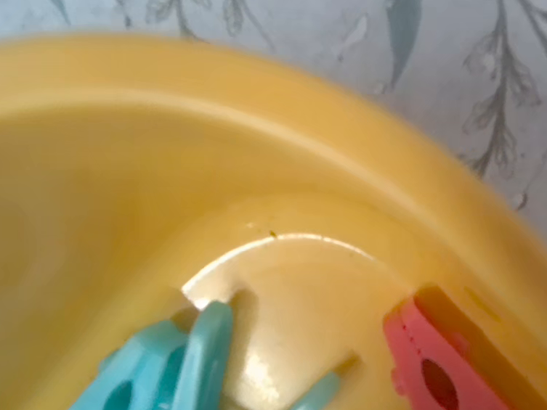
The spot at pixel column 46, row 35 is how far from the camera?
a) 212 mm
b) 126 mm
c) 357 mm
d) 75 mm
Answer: b
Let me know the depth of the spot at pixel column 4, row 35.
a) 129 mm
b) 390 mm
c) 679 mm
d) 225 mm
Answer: a
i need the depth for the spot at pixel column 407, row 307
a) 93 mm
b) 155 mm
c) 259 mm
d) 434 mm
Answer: a
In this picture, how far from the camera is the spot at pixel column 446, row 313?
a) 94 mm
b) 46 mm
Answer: a
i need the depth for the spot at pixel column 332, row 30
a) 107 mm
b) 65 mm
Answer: a
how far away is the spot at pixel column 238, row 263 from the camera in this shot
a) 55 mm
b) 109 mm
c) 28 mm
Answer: b
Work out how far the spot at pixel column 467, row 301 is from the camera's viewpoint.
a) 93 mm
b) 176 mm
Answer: a
